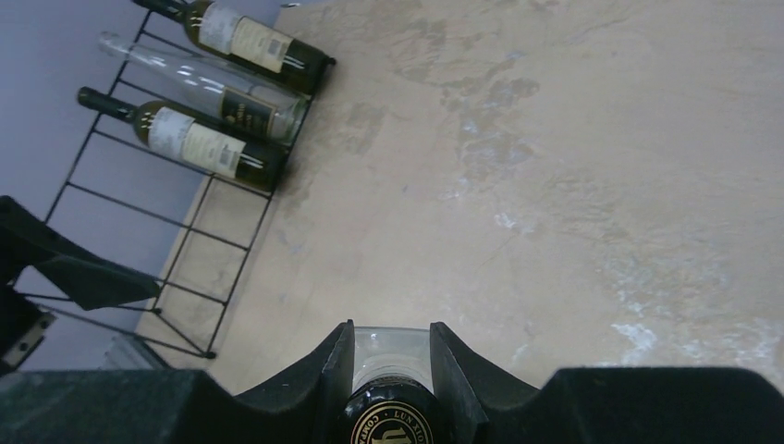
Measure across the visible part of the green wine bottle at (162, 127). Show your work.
True size: about 29.7 cm
Edge pixels: (77, 94), (280, 172)
Apparent size = sqrt((280 - 77)^2 + (172 - 94)^2) = 217 px
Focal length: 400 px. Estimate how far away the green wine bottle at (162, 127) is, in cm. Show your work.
Depth = focal length * true size / apparent size = 400 * 29.7 / 217 = 54.7 cm
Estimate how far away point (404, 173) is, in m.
0.520
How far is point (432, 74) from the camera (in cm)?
54.9
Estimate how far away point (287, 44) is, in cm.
60.3
